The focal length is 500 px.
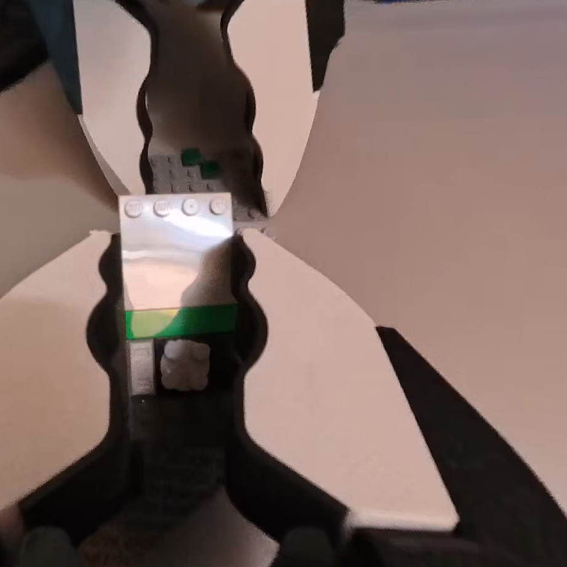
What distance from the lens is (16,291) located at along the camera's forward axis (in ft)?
0.305

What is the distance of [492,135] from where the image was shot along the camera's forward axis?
0.809ft

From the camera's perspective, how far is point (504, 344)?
0.681 ft

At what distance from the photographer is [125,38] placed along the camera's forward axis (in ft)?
0.533

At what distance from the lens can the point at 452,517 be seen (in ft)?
0.229

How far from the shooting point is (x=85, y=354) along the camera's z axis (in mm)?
82

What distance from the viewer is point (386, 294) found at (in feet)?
0.697

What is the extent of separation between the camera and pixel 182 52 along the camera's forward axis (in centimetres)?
26.2

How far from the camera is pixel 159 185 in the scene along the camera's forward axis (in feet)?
0.734
